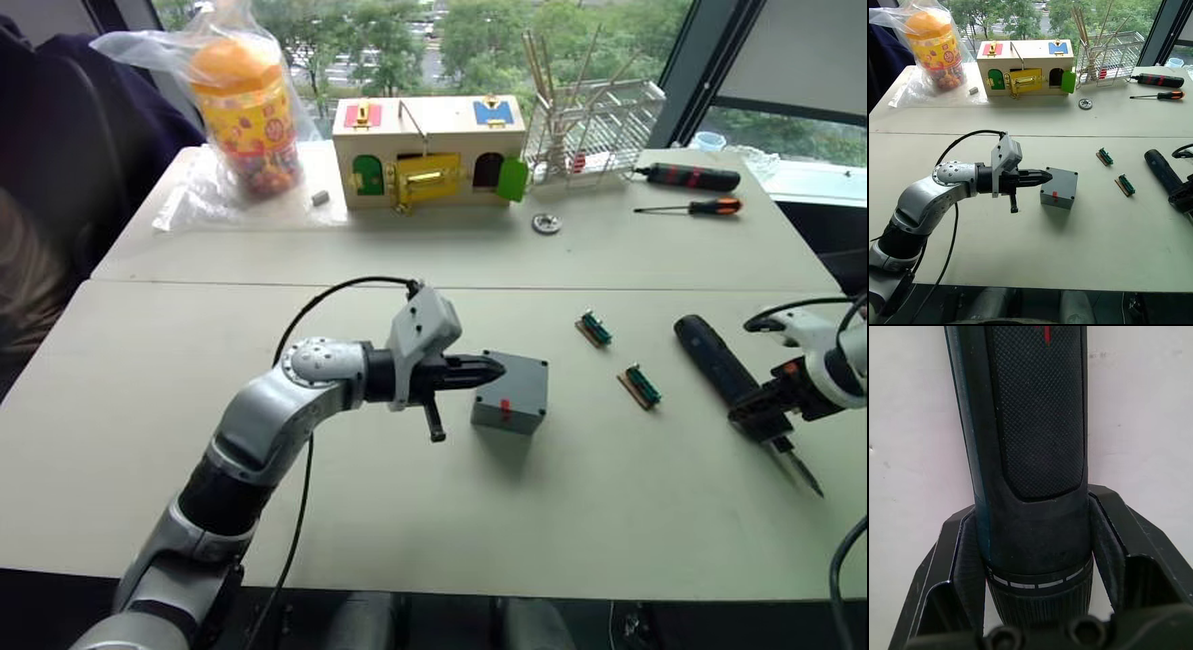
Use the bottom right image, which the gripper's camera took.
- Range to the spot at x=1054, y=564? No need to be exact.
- 3 inches
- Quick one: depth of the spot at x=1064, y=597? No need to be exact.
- 3 inches
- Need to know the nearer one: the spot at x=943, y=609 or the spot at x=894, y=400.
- the spot at x=943, y=609
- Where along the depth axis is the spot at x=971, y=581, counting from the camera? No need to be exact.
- 3 inches
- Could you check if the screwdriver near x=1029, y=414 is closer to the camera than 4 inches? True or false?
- true
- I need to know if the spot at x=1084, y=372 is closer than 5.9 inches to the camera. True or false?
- true
